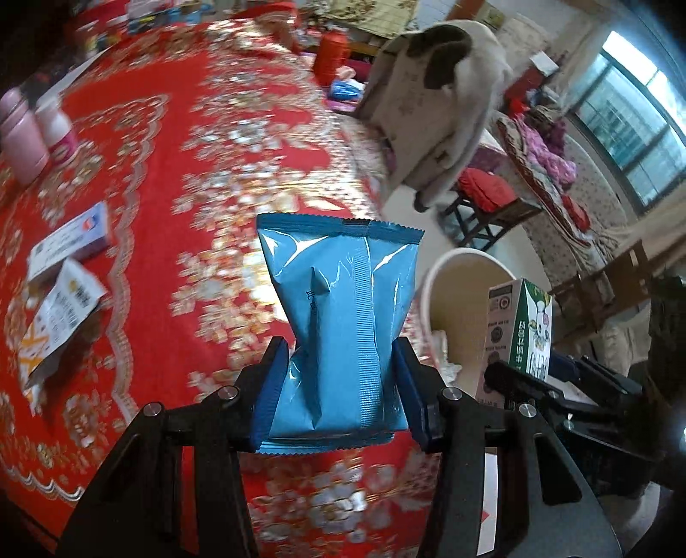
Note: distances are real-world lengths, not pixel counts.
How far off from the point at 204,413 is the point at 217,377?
12.0 centimetres

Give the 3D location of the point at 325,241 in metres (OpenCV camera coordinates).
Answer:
(-0.007, -0.018, 0.120)

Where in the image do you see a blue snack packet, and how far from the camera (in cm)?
[339,275], 11.6 cm

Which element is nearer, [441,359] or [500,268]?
[500,268]

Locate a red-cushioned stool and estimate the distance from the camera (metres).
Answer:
(485, 189), 1.174 metres

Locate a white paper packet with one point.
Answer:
(60, 309)

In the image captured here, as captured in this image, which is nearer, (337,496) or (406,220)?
(337,496)

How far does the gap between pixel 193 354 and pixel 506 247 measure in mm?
2004

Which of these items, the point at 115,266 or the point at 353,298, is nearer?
the point at 353,298

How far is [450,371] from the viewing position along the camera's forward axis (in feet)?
1.663

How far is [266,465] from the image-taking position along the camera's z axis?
0.505ft

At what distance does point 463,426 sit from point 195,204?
269 mm

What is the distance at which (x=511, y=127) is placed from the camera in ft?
5.716

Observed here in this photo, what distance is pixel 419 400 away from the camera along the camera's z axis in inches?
3.03

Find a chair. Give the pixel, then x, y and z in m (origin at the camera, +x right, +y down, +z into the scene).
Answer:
[442,107], at (0.266, -0.448, 0.541)

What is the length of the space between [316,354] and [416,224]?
141.8 centimetres

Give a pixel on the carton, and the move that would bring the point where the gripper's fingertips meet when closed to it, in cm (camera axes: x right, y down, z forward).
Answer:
[519,335], offset (11.4, 0.0, 0.6)

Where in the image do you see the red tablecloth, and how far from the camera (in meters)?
[180, 129], 0.265 meters

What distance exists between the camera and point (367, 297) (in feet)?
0.388

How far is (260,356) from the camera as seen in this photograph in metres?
0.189

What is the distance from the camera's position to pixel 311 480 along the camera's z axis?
157mm

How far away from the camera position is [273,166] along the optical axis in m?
0.275

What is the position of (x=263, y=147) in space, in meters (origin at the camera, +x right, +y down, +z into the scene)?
(-0.094, -0.163, 0.285)
